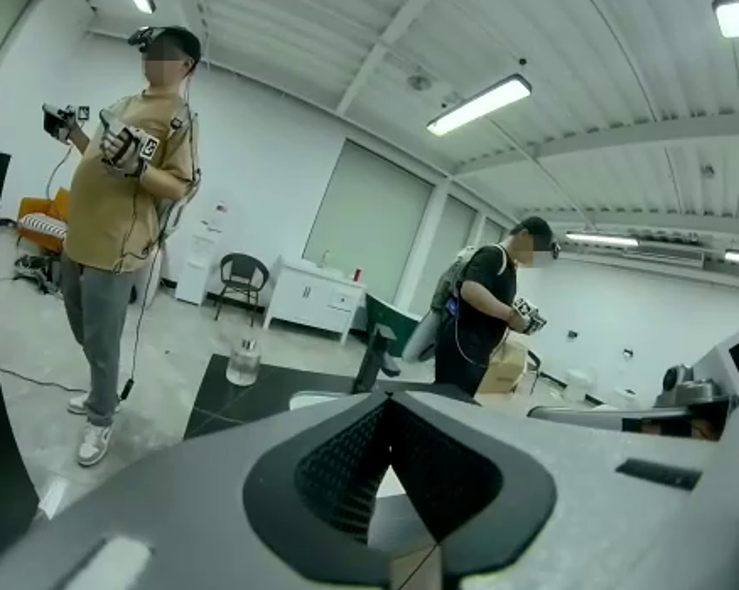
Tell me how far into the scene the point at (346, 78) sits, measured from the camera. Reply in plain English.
Around 2.19 m.

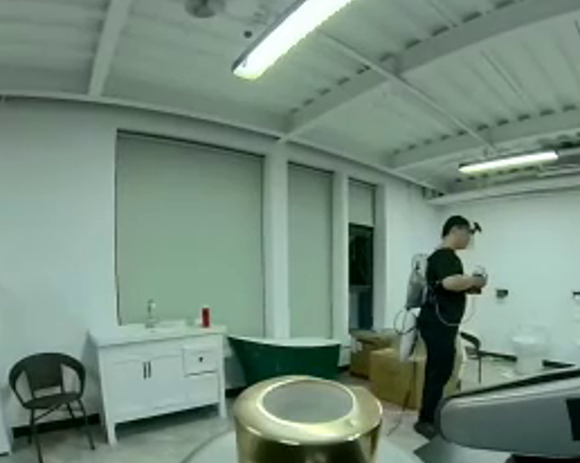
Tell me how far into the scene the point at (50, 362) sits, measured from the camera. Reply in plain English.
Around 2.12 m.

